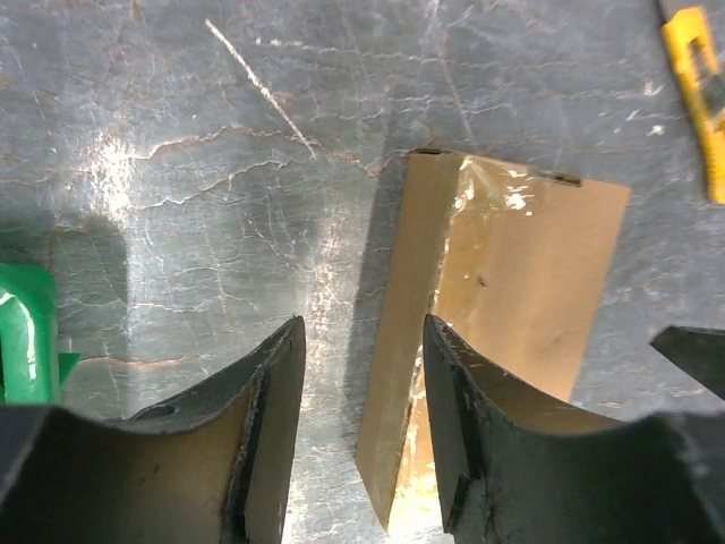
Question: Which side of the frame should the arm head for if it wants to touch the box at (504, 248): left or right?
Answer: right

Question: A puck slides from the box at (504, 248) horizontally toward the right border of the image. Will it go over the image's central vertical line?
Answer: no

